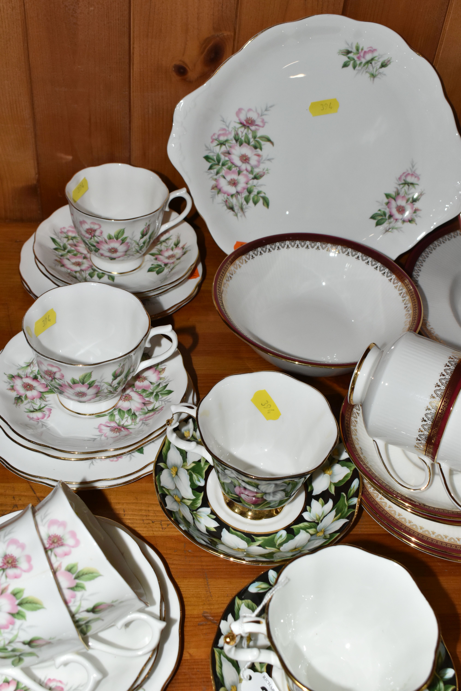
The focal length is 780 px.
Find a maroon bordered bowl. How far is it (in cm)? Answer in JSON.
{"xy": [314, 301], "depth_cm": 63.4}
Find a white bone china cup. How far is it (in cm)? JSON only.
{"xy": [93, 573], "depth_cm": 40.1}
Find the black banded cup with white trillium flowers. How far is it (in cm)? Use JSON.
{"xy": [260, 438], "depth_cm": 54.6}
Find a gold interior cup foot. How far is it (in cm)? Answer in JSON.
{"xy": [251, 511], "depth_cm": 50.8}
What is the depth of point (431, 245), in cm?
68.4
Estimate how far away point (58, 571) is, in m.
0.401
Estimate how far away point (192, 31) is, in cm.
63.2
